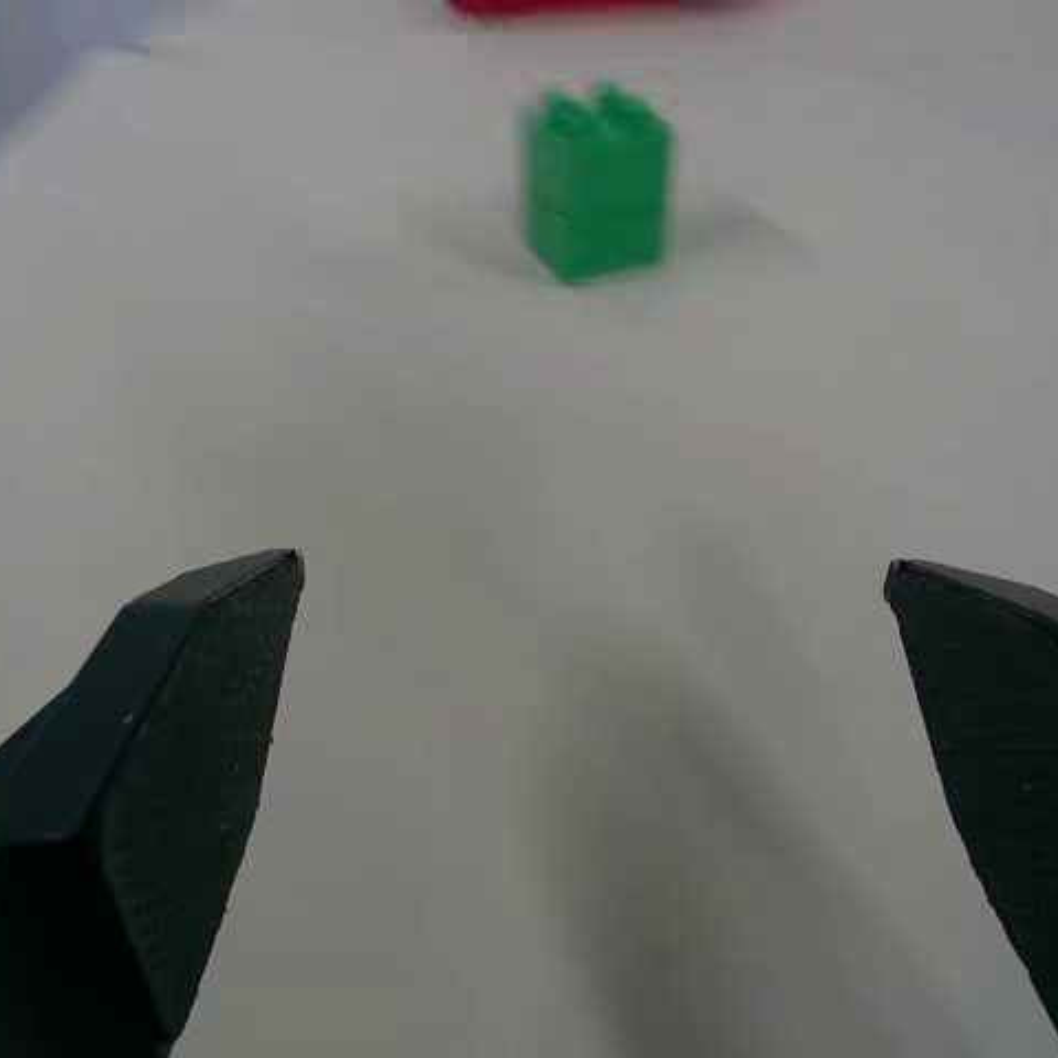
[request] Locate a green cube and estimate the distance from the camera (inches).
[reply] [598, 181], 10 inches
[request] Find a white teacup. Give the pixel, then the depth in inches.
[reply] I can't see the white teacup here.
